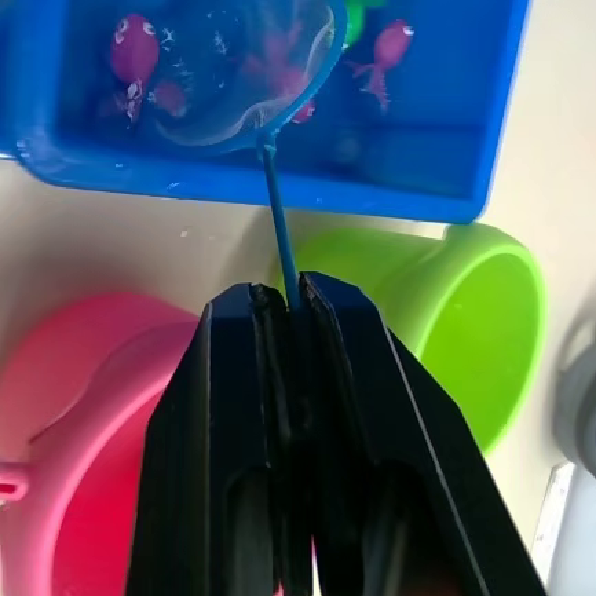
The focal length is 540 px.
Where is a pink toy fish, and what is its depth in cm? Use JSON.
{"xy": [134, 43], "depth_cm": 17.7}
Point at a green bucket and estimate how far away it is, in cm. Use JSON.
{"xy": [432, 291], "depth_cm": 20.4}
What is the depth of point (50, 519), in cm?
12.9
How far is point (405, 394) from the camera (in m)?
0.062
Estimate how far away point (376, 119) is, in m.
0.254
